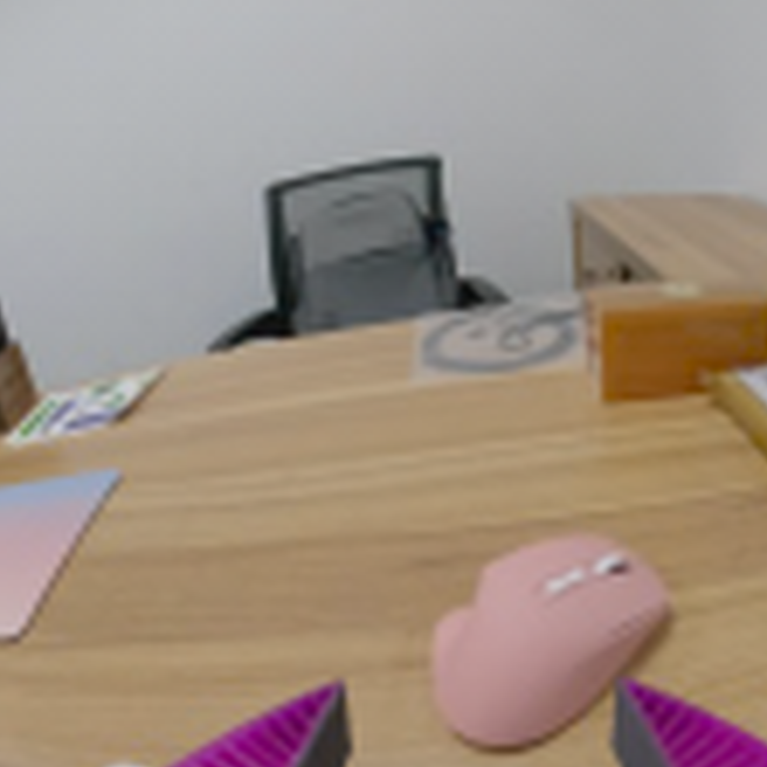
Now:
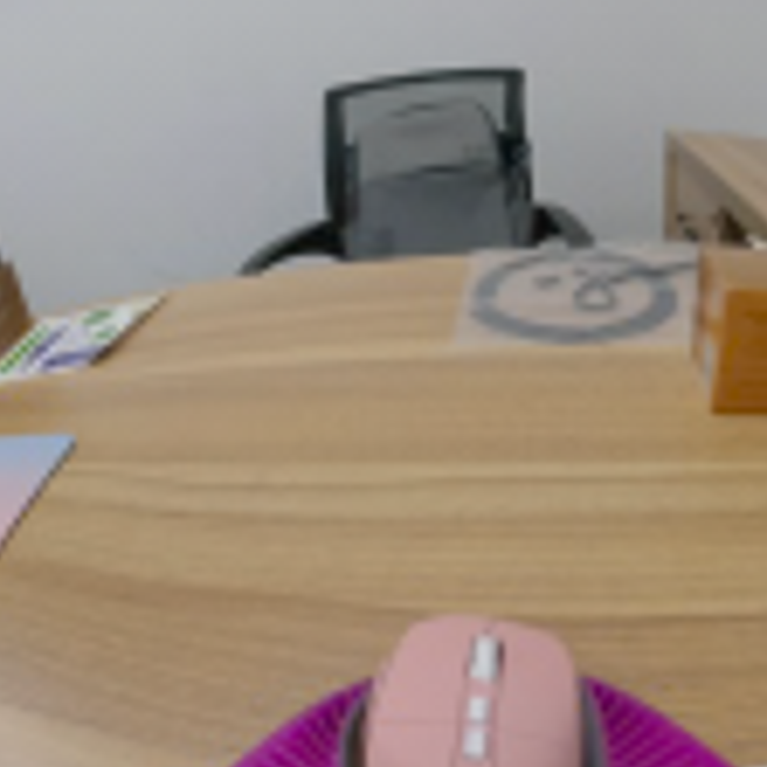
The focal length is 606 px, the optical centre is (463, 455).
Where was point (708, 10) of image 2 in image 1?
[603, 80]
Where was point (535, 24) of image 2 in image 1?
[448, 111]
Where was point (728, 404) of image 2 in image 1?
[614, 393]
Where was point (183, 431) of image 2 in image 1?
[216, 457]
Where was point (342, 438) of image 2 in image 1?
[343, 447]
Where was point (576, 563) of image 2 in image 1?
[518, 494]
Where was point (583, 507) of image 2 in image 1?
[519, 465]
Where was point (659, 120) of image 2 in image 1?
[563, 191]
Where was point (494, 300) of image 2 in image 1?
[438, 349]
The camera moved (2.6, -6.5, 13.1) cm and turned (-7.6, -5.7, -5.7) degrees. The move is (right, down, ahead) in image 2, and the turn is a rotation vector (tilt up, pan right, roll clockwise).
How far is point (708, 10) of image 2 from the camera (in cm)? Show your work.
Match in image 1: (603, 80)
Lens distortion: too large to triangulate
Estimated depth ~ 112.2 cm
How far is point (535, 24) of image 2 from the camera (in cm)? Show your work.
Match in image 1: (448, 111)
Lens distortion: too large to triangulate
Estimated depth ~ 122.7 cm
